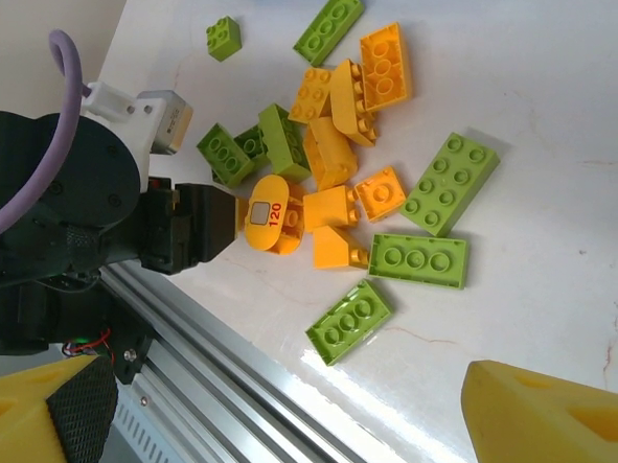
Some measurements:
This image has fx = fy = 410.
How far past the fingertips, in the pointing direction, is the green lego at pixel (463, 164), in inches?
7.3 inches or so.
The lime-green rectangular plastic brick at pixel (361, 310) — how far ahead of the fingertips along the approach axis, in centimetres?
I'd say 17.2 centimetres.
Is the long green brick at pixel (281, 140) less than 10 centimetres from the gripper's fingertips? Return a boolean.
False
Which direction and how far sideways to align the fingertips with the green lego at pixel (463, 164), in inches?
It's 4.5 inches to the right.
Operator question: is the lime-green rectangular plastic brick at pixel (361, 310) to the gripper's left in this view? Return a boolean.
False
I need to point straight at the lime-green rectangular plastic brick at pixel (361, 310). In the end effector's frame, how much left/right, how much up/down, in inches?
It's 2.2 inches to the right and 4.5 inches down.
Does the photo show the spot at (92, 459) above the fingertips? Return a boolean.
False.
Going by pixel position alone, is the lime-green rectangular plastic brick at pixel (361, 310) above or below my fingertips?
In the image, the lime-green rectangular plastic brick at pixel (361, 310) is above the fingertips.
